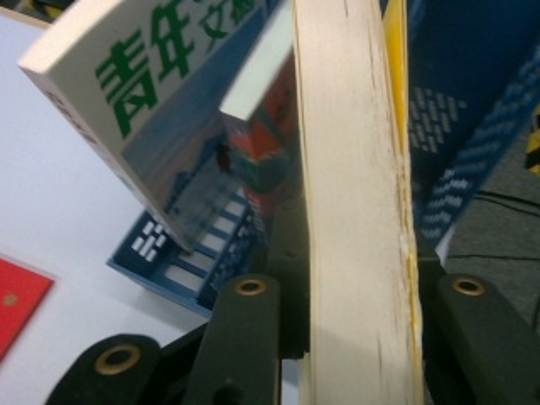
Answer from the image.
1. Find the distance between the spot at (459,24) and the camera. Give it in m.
That's 0.265 m.
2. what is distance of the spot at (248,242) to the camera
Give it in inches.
Somewhere near 15.2 in.
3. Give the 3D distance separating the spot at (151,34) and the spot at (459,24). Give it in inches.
Somewhere around 8.7 in.
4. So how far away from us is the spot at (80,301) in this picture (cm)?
Close to 40.3 cm.
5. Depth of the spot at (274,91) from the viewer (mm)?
205 mm or so.
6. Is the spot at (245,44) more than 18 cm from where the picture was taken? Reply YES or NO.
YES
